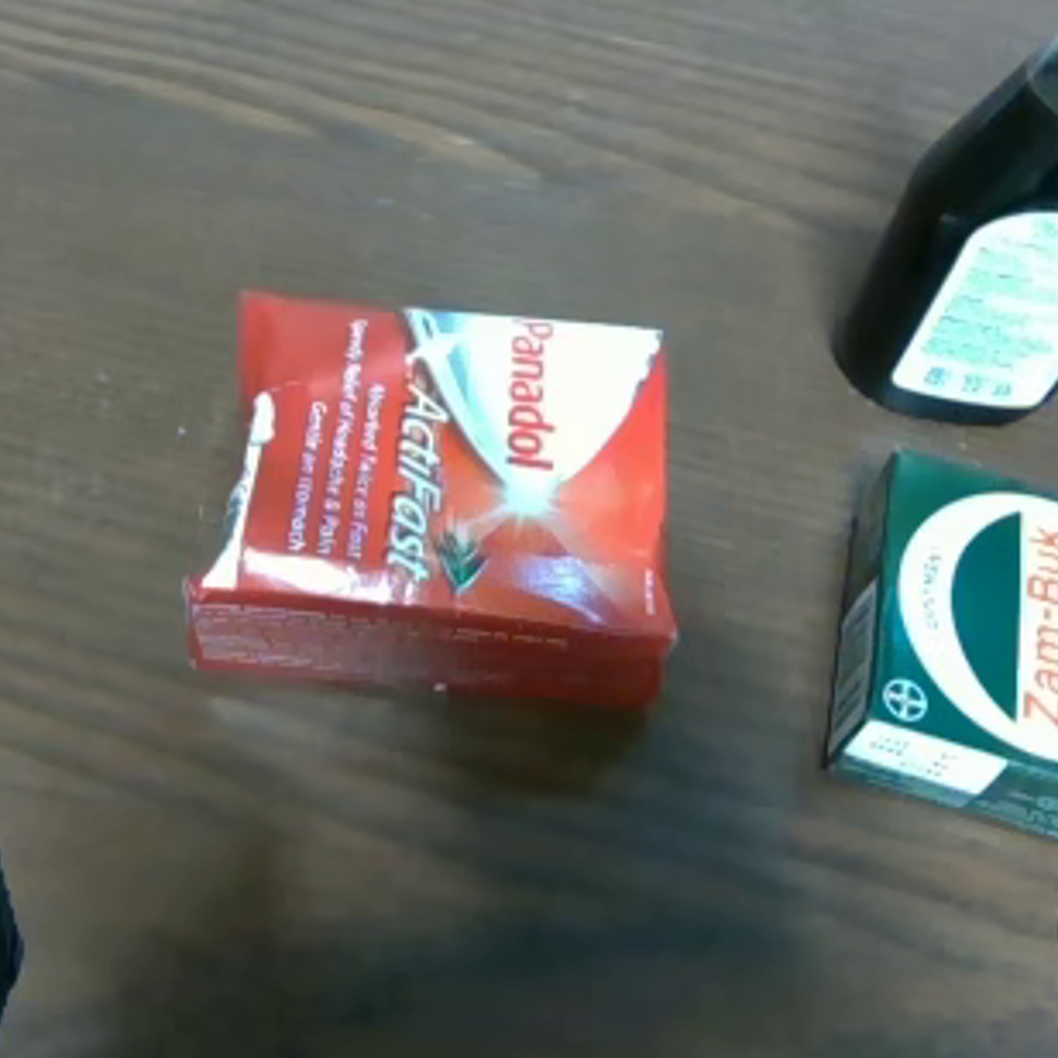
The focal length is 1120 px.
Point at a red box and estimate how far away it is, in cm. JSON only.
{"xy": [441, 558], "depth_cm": 19.2}
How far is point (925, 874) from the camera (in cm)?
20.2
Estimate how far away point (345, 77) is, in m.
0.311
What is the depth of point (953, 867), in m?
0.203
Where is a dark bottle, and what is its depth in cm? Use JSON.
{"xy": [1028, 231], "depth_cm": 21.3}
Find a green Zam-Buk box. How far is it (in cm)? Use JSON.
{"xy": [1021, 664], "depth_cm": 19.8}
